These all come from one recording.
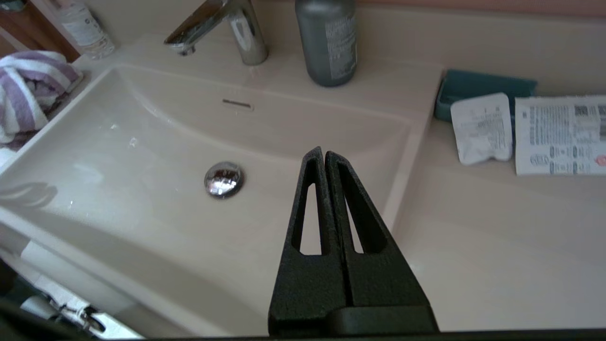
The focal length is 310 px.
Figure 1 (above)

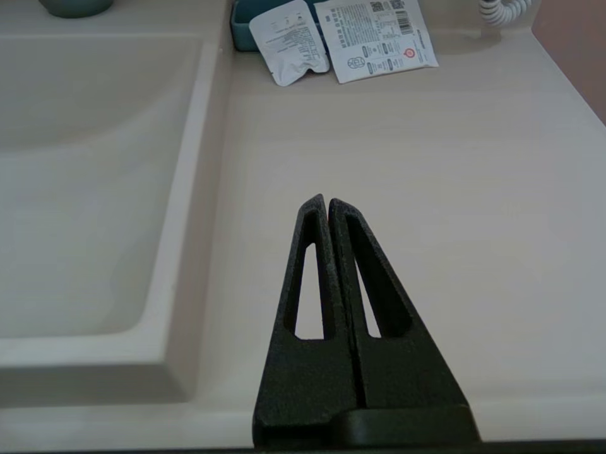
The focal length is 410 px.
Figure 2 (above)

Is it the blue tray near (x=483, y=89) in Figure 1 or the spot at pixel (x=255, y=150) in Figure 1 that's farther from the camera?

spot at pixel (x=255, y=150) in Figure 1

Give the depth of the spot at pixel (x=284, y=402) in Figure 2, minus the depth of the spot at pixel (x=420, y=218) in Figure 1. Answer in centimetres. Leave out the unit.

-30.0

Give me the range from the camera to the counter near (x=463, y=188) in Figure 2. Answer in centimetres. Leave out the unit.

33.6

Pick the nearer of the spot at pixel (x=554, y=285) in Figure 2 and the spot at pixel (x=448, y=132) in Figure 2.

spot at pixel (x=554, y=285) in Figure 2

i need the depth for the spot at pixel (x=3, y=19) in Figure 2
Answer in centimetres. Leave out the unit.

39.5

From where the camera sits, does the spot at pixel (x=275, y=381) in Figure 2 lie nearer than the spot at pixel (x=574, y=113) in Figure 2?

Yes

